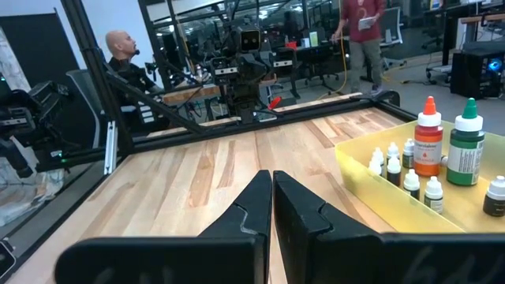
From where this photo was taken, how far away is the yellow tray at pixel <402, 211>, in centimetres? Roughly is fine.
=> 28 centimetres
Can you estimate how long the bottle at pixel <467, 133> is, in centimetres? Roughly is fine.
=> 12 centimetres
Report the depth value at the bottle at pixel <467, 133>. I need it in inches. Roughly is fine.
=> 13 inches
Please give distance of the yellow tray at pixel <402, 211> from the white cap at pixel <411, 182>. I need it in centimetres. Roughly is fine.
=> 7 centimetres
